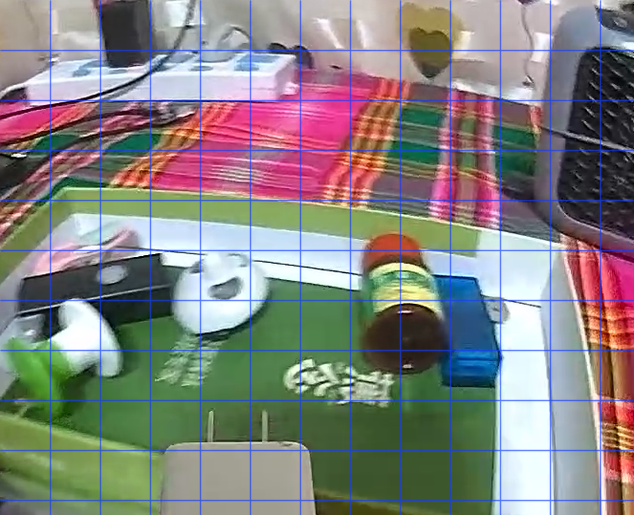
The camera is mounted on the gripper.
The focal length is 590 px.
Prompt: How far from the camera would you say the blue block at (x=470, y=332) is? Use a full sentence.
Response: From the viewpoint of this photo, the blue block at (x=470, y=332) is 8.6 inches away.

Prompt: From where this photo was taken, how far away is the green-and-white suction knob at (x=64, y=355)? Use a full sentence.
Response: The range from the camera to the green-and-white suction knob at (x=64, y=355) is 7.5 inches.

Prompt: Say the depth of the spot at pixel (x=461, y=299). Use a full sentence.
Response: Seen from the camera, the spot at pixel (x=461, y=299) lies at a depth of 9.3 inches.

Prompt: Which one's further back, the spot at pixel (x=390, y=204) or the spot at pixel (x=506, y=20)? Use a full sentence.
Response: Depth comparison of the spot at pixel (x=390, y=204) and the spot at pixel (x=506, y=20): the farther is the spot at pixel (x=506, y=20).

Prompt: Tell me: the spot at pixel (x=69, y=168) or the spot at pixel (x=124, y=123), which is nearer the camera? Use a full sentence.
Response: Comparing the spot at pixel (x=69, y=168) and the spot at pixel (x=124, y=123), the smaller distance from the camera belongs to the spot at pixel (x=69, y=168).

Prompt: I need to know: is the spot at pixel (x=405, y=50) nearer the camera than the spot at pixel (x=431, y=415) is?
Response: Nope

